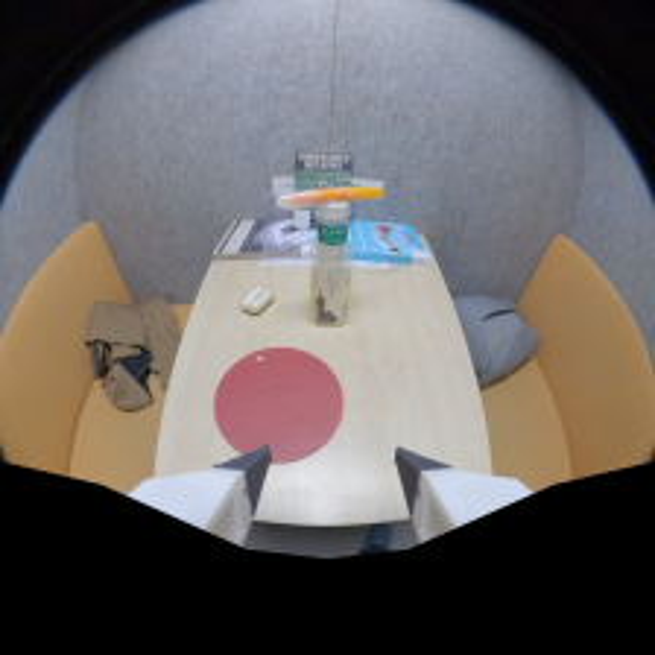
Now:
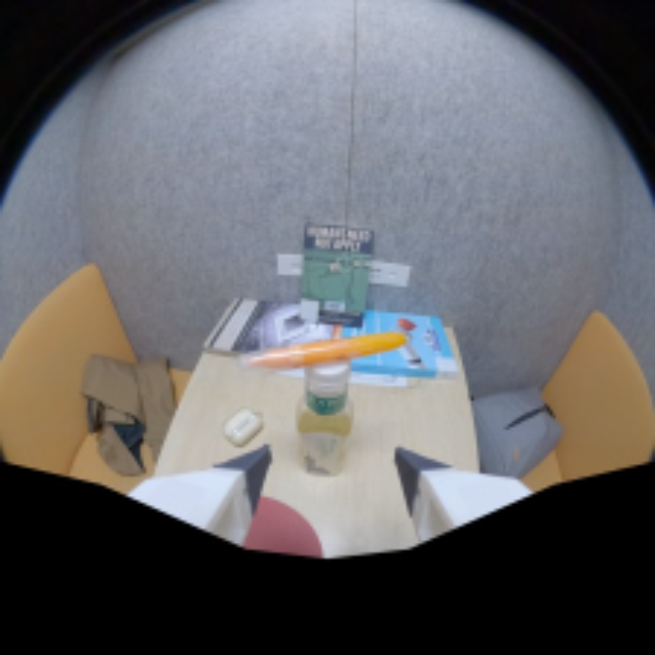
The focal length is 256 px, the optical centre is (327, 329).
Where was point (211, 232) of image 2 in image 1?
[214, 166]
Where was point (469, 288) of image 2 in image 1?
[435, 200]
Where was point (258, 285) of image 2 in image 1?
[255, 206]
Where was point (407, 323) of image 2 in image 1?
[384, 227]
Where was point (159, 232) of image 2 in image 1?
[163, 174]
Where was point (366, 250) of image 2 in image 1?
[347, 168]
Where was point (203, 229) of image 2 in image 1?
[206, 165]
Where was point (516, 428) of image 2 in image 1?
[492, 320]
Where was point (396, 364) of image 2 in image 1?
[378, 251]
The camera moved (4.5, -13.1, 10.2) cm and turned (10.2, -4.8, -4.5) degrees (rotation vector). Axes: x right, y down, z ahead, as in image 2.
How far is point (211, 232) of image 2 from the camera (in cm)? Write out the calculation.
Same point in image 1: (214, 166)
Lens distortion: too large to triangulate
Depth ~ 52.9 cm
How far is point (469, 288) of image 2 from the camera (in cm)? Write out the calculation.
Same point in image 1: (435, 200)
Lens distortion: too large to triangulate
Depth ~ 54.2 cm
